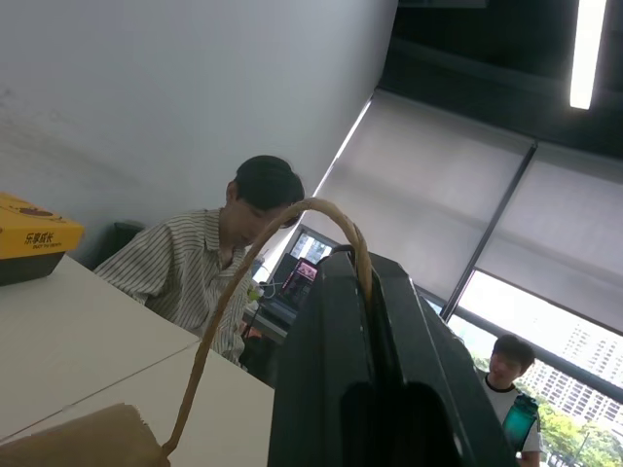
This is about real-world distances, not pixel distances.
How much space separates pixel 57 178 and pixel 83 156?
7.8 centimetres

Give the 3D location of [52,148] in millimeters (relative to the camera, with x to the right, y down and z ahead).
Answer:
(-549, -188, 825)

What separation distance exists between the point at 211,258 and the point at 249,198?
0.187 m

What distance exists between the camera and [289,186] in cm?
99.8

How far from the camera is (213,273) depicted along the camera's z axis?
1.023 meters

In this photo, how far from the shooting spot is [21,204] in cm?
62.7

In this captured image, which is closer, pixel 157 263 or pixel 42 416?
pixel 42 416

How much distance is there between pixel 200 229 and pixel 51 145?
36.6 centimetres

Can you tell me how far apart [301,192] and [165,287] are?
0.423m

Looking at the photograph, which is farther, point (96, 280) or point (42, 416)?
point (96, 280)

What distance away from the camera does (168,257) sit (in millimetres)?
929

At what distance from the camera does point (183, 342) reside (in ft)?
2.280

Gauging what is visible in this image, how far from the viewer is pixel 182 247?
93.4 centimetres

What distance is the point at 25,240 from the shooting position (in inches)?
21.29

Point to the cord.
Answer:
[219,308]

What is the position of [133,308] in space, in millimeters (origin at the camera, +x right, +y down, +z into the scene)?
(-340, 145, 753)

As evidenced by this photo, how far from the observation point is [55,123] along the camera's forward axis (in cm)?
80.6
